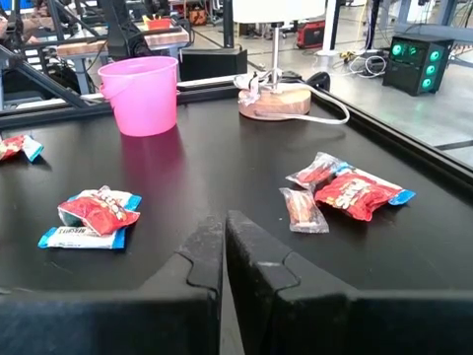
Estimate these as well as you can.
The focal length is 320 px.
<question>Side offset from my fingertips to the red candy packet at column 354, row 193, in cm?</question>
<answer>right by 17.0 centimetres</answer>
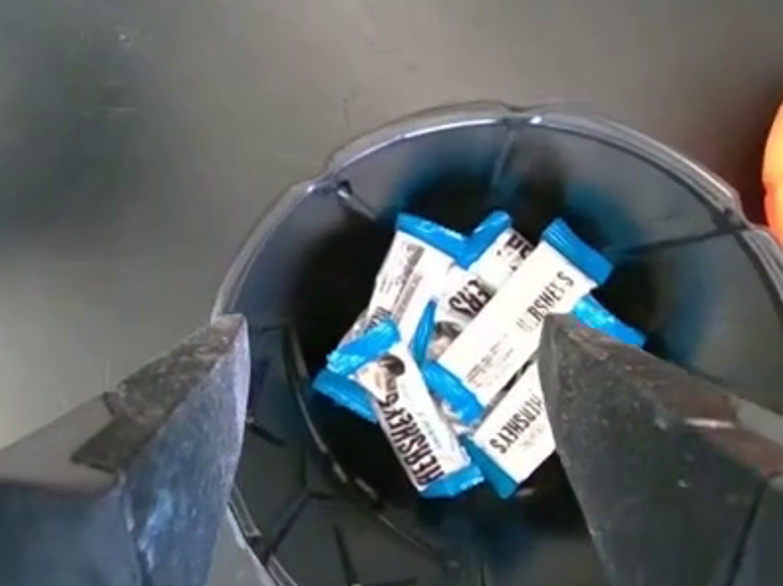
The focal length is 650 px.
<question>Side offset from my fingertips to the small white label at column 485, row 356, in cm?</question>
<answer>right by 5.5 centimetres</answer>
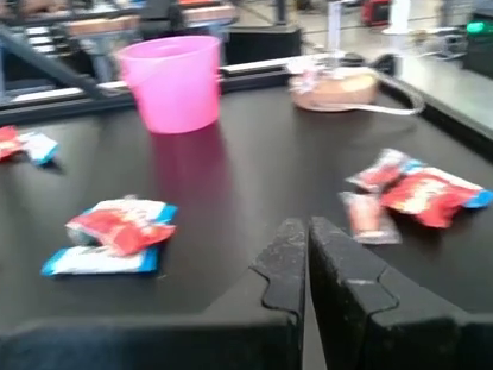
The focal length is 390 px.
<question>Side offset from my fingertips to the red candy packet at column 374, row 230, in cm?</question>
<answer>right by 8.7 centimetres</answer>
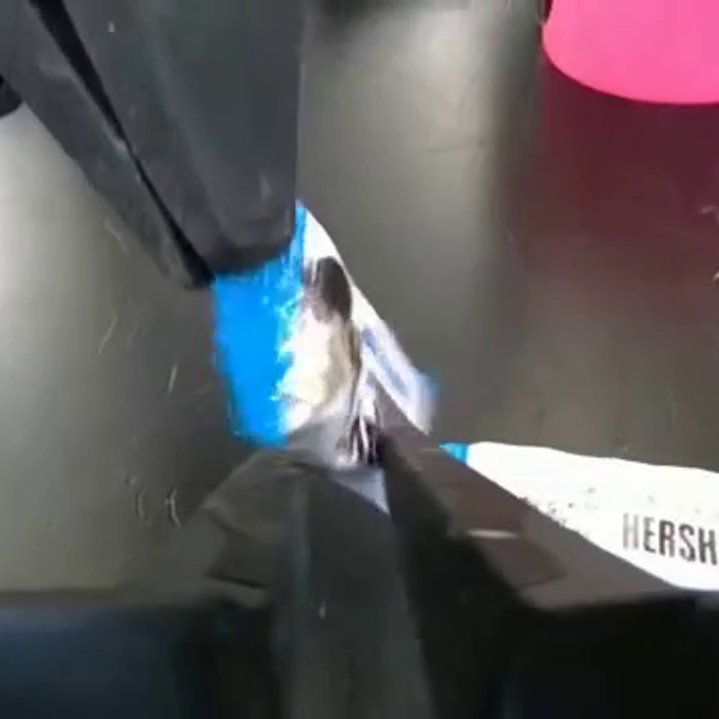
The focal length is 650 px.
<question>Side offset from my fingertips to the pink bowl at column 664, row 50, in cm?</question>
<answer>right by 13.4 centimetres</answer>
